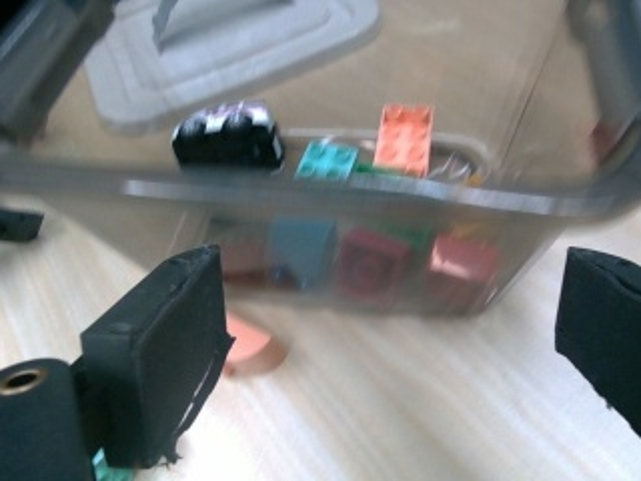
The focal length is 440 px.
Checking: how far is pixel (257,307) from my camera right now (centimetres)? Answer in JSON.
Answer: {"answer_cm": 24.6}
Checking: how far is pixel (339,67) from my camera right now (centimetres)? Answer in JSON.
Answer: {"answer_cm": 34.1}
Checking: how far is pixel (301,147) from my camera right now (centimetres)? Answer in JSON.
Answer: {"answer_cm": 29.9}
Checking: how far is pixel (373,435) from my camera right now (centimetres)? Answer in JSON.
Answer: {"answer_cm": 20.4}
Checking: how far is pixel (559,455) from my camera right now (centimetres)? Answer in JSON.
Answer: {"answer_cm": 18.7}
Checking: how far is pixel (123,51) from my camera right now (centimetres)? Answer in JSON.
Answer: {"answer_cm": 37.7}
